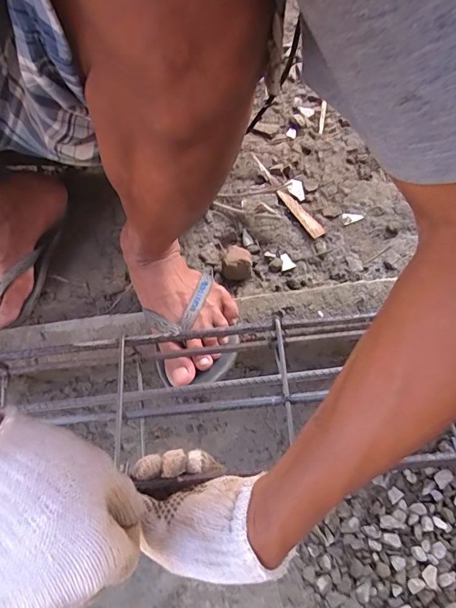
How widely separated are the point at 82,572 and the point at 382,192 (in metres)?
0.707

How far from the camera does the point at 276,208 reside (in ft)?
2.349

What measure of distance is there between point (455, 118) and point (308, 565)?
64.9 cm

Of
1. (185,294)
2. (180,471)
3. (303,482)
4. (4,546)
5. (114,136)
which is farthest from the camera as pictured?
(185,294)

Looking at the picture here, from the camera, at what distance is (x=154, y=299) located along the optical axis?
0.506 m

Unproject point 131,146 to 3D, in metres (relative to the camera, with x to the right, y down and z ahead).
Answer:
(-0.066, -0.108, 0.286)

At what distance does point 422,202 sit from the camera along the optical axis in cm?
20.6

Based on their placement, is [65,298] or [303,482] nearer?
[303,482]

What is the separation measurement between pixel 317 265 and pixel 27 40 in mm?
518

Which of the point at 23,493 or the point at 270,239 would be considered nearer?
the point at 23,493

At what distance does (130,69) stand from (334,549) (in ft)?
2.207

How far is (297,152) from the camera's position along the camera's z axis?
2.465 ft

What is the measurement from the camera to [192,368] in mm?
482

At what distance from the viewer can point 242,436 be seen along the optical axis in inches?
25.46

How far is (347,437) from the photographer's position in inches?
9.33

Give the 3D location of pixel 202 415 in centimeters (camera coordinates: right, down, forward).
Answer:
(-4.0, 17.4, 63.5)

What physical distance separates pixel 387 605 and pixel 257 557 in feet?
1.562

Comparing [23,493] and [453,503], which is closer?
[23,493]

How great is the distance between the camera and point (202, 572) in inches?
10.81

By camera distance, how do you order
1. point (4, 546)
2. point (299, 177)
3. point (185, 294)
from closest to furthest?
1. point (4, 546)
2. point (185, 294)
3. point (299, 177)

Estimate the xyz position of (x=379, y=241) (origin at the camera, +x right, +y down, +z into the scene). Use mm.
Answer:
(256, -106, 699)

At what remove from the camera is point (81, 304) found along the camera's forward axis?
664mm

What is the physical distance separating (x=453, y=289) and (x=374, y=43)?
115 mm
